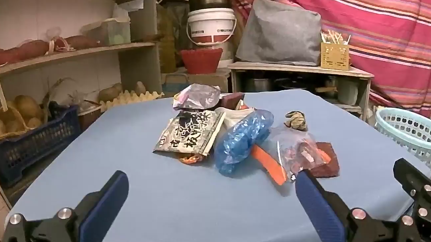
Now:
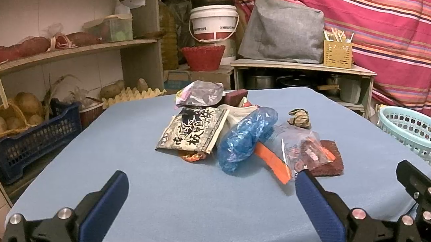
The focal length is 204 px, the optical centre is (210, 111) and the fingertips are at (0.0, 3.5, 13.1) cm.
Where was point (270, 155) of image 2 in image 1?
[266, 157]
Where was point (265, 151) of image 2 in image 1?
[261, 152]
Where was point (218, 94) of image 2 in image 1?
[215, 97]
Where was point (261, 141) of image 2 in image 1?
[257, 143]
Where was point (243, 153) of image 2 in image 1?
[239, 155]
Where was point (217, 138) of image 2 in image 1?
[214, 141]
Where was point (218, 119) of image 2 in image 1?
[215, 122]
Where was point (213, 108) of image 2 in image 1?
[210, 111]
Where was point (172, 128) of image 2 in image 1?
[169, 131]
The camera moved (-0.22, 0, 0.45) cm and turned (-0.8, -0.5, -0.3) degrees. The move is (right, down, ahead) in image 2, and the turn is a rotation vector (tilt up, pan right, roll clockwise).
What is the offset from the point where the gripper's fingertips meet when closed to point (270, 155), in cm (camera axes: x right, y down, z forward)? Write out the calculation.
Same point in image 1: (266, 157)
Lens distortion: small
With the camera's turn undone = (266, 157) rotated by (0.8, 0.5, 0.3) degrees = (268, 154)
Disparity in x = 268 - 270 = -2 px, too small to triangulate
Depth by eye ~ 25.5 cm
Right of the camera ~ 7.9 cm
Down from the camera ~ 5.8 cm
Offset = (right, down, depth) - fingertips = (7.9, 5.8, 25.5) - (0.0, 3.5, 13.1) = (7.9, 2.3, 12.4) cm
Would closing now pinch that exact spot? no
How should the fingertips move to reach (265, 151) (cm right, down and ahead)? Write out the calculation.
Same point in image 1: (261, 152)
Lens distortion: small
With the camera's turn undone = (261, 152) rotated by (0.8, 0.5, 0.3) degrees = (263, 149)
Disparity in x = 263 - 265 = -2 px, too small to triangulate
Depth by eye ~ 26.6 cm
Right of the camera ~ 7.4 cm
Down from the camera ~ 5.3 cm
Offset = (right, down, depth) - fingertips = (7.4, 5.3, 26.6) - (0.0, 3.5, 13.1) = (7.4, 1.8, 13.5) cm
Would closing now pinch that exact spot? no
